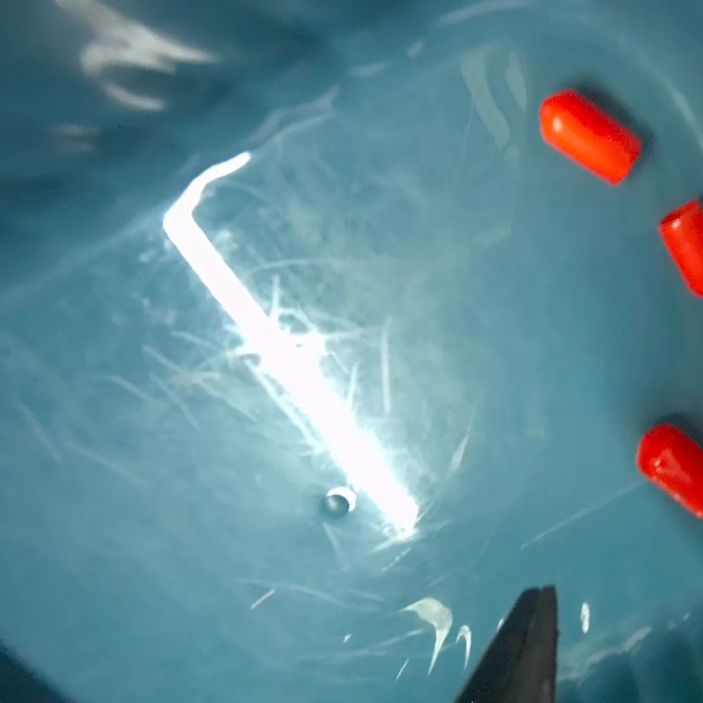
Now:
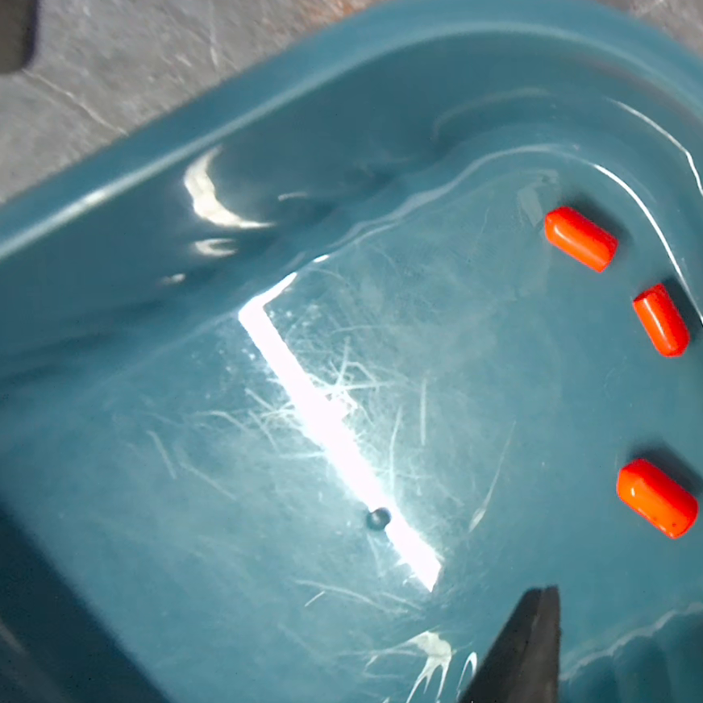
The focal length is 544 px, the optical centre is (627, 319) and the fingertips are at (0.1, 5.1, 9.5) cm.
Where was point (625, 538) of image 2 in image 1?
[644, 520]
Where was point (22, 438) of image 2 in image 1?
out of view
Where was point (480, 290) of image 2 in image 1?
[454, 211]
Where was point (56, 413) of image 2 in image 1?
out of view
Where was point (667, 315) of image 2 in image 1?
out of view
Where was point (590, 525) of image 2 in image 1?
[601, 505]
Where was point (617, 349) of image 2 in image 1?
[638, 289]
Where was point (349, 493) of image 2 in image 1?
[295, 475]
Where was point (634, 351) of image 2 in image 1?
[660, 292]
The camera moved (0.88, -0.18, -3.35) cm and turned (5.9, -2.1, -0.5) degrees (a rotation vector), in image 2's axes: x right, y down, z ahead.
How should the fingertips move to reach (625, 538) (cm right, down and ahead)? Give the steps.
Match in image 1: (644, 520)
Lens distortion: small
With the camera's turn undone = (644, 520) rotated by (-5.9, 2.1, 0.5) degrees = (663, 587)
Disparity in y = 587 - 538 = 49 px
Pixels from centre = 587 - 319 = 268 px
Depth = (focal length × move down - pixels from centre × move ahead) / disparity = (544 × (-0.18) - 268 × (-3.35)) / 49 = (-97.92 - (-897.8)) / 49 = 799.88 / 49 = 16.3 cm
Right of the camera ≈ -0.1 cm
Down from the camera ≈ 6.1 cm
From the fingertips = (right, down, depth) - fingertips = (-0.1, 6.1, 16.3) - (0.1, 5.1, 9.5) = (-0.2, 1.0, 6.8) cm
Between the fingers? no
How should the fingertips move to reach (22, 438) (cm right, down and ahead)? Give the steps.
Match in image 1: out of view, so can't triangulate
Estimated depth ≈ 14.1 cm
Right of the camera ≈ -15.8 cm
Down from the camera ≈ 2.9 cm
From the fingertips = (right, down, depth) - fingertips = (-15.8, 2.9, 14.1) - (0.1, 5.1, 9.5) = (-15.9, -2.2, 4.6) cm
Between the fingers? no
